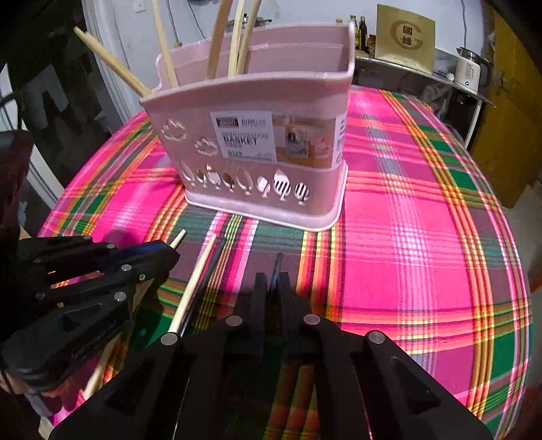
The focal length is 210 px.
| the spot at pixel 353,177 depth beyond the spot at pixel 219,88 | 94 mm |
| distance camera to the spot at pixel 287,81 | 74 mm |
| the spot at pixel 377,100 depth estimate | 306 mm |
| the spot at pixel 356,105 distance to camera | 289 mm |
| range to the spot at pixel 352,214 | 155 mm |
